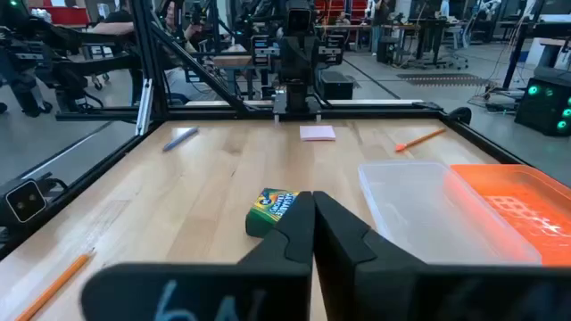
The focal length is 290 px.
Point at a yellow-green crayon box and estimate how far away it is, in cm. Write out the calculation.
Position in the image: (274, 201)
Edges: (250, 234), (283, 189)
Apparent size = √((283 − 250)² + (234 − 189)²) = 56 px
True size ≈ 7.5 cm
Distance from the camera = focal length × true size / apparent size = 290 × 7.5 / 56 = 38.8 cm
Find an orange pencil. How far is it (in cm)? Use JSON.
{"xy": [82, 259], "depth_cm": 32.0}
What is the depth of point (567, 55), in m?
2.838
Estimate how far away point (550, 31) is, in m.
2.940
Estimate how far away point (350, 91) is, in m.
2.152
